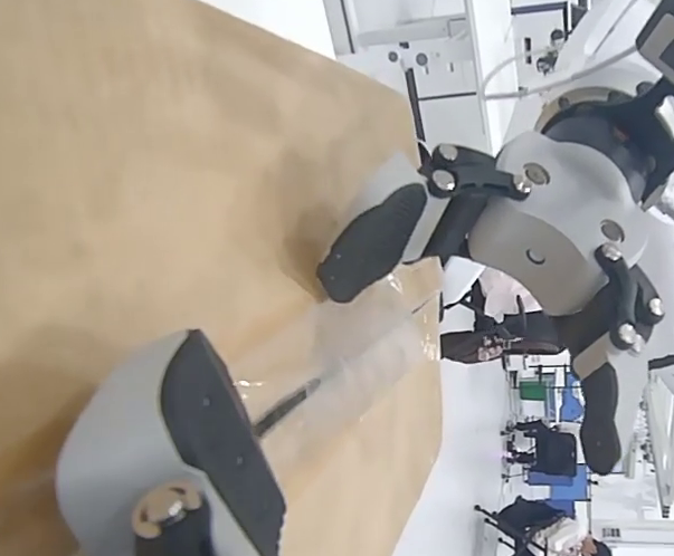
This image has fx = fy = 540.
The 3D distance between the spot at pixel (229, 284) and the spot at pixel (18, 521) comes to eighty-two millimetres.
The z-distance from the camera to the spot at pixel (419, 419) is three hundred sixteen millimetres.
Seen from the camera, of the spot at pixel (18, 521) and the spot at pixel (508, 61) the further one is the spot at pixel (508, 61).
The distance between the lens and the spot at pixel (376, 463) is two hundred fifty-five millimetres.
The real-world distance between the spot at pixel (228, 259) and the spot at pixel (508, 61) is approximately two thousand four millimetres.
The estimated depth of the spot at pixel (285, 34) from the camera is five hundred forty-two millimetres.
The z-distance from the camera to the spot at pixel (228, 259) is one hundred sixty-nine millimetres.
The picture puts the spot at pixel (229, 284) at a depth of one hundred sixty-nine millimetres.
